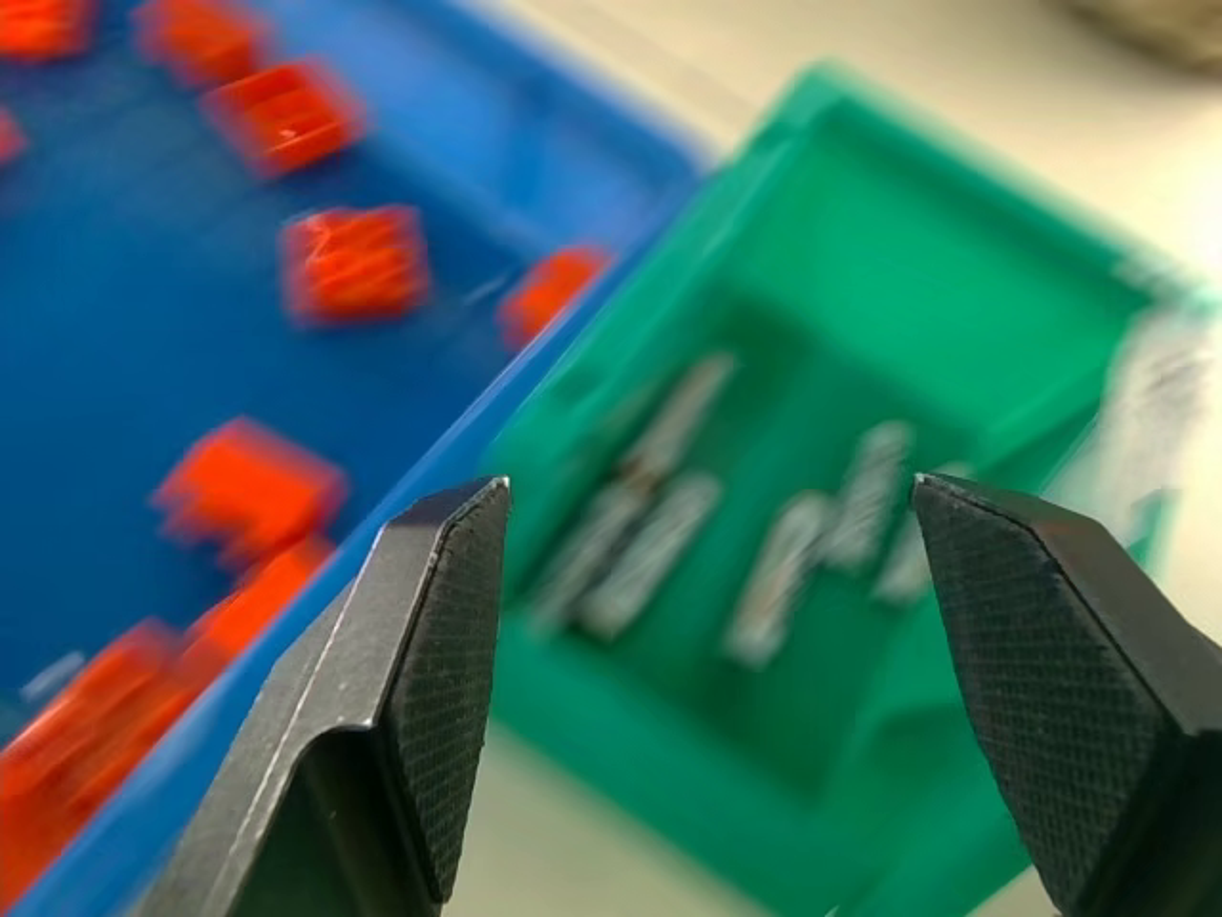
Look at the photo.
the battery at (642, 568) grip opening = 0.5 in.
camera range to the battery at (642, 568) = 7.7 in.
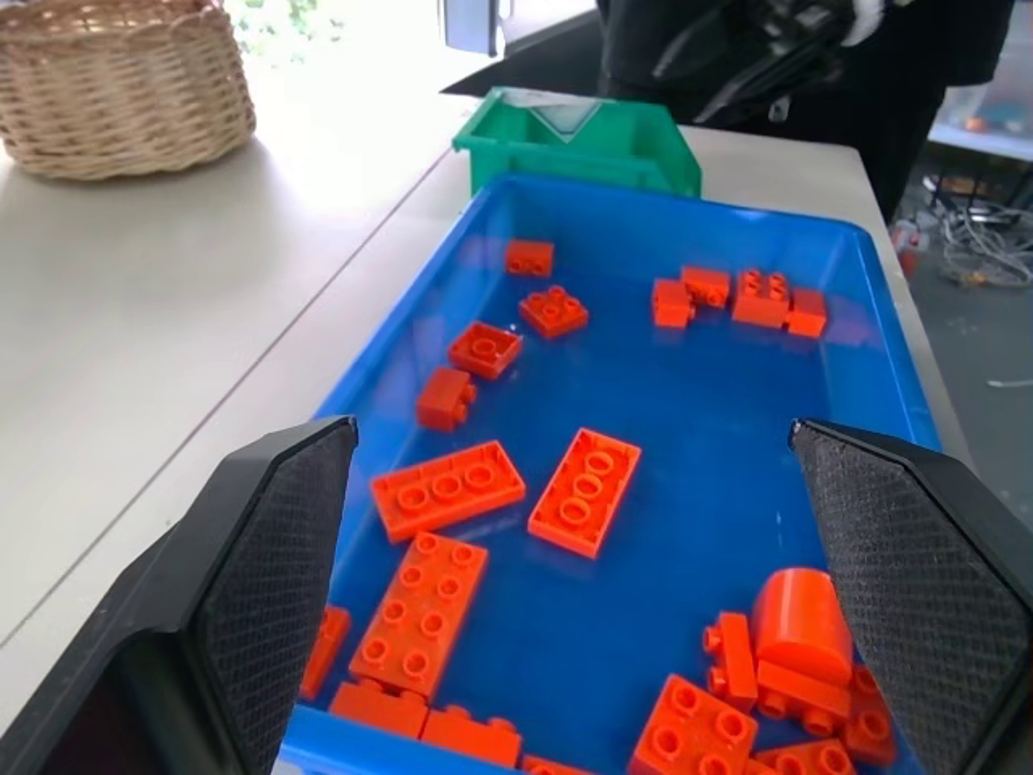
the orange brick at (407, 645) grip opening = 1.2 in.
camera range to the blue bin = 9.0 in.
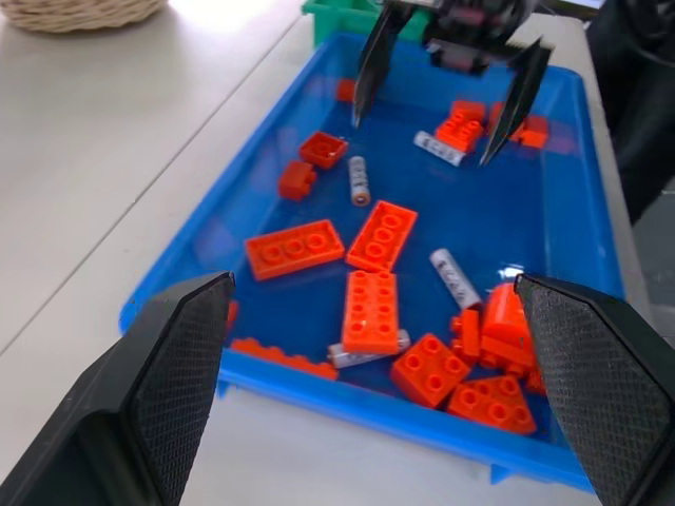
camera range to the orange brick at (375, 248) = 10.8 in.
